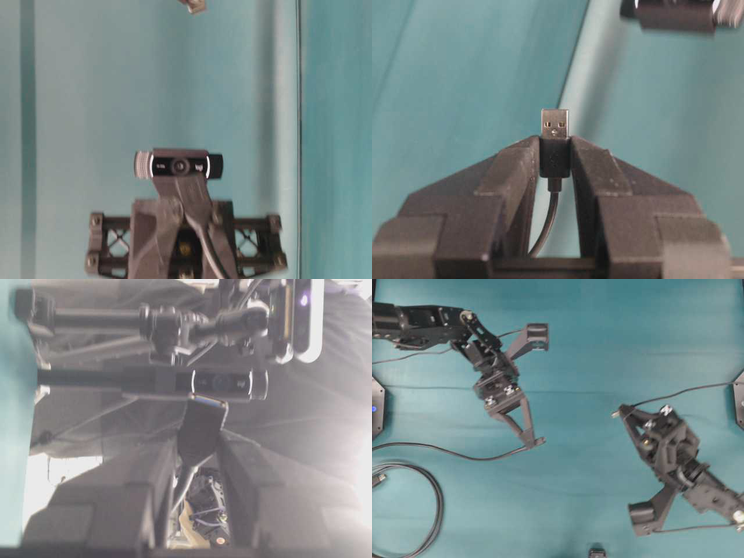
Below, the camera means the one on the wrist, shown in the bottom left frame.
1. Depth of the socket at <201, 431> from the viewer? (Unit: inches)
6.2 inches
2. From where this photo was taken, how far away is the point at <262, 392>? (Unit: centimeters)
39.6 centimeters
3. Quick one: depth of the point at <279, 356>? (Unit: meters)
0.387 meters
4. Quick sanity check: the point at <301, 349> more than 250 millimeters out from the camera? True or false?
true
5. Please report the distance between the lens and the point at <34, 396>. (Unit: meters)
0.412 meters
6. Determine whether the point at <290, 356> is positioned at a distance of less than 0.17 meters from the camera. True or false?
false
